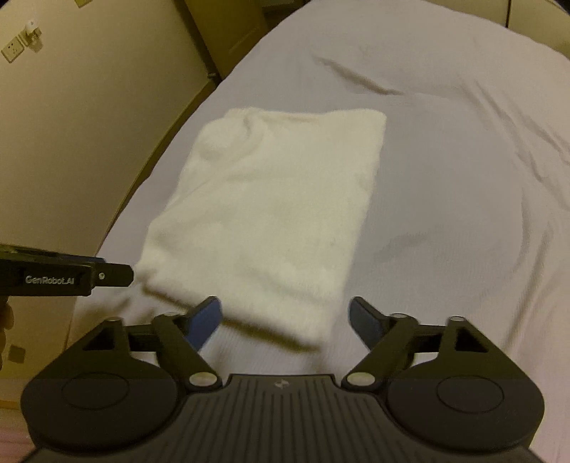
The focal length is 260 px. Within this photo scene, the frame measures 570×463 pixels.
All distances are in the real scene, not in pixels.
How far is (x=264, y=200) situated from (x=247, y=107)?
0.785 ft

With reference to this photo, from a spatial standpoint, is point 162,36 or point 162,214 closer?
point 162,214

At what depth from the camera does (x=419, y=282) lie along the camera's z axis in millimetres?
261

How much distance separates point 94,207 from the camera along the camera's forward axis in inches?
45.74

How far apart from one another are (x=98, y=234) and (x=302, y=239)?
4.627 feet

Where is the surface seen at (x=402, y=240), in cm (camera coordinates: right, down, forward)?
(13.8, -0.3, 28.2)

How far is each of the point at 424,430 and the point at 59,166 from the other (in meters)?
1.420

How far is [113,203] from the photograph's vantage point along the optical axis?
1281mm

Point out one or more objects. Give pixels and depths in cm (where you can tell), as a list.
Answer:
- socket plate (14, 52)
- beige wall (71, 125): 87.5 cm

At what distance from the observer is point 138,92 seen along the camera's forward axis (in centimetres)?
119.8

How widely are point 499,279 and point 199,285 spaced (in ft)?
1.120

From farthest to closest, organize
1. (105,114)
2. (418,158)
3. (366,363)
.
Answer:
(105,114)
(418,158)
(366,363)

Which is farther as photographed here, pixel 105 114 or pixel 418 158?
pixel 105 114

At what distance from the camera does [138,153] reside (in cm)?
137.0

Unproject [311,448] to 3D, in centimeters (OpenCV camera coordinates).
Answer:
(0.6, 3.8, 3.8)

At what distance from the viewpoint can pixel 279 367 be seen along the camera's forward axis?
248mm

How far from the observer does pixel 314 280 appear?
236mm

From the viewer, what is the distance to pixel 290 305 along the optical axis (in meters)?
0.226
